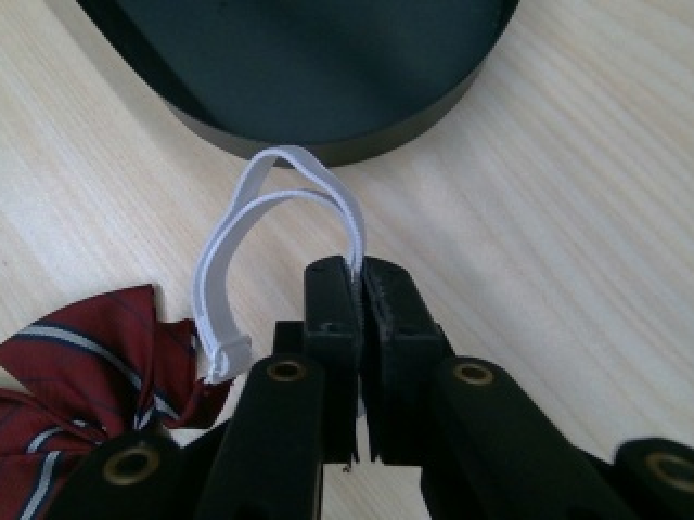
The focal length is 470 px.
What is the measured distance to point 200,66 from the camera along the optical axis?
0.611 ft

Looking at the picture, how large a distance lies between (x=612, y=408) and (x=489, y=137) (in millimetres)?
109

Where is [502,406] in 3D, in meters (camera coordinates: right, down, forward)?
(0.020, 0.019, 0.064)

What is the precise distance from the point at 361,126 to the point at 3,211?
0.15 m

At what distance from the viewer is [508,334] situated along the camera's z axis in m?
0.18

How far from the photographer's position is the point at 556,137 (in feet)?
0.61

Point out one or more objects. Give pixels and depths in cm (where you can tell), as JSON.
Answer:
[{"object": "black oval tray", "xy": [335, 135]}, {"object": "dark red striped bow", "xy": [42, 399], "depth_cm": 16.1}]

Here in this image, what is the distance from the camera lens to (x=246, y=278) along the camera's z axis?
0.586 feet

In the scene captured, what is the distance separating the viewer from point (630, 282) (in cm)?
18.2

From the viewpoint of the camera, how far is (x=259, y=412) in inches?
2.40

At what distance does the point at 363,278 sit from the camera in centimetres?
10.4

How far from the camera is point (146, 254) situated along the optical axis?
17.9 cm

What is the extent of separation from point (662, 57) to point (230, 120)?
16.9cm

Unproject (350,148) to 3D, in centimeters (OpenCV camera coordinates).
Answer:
(0.1, -3.9, 16.5)

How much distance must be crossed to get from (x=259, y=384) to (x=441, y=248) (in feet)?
0.42
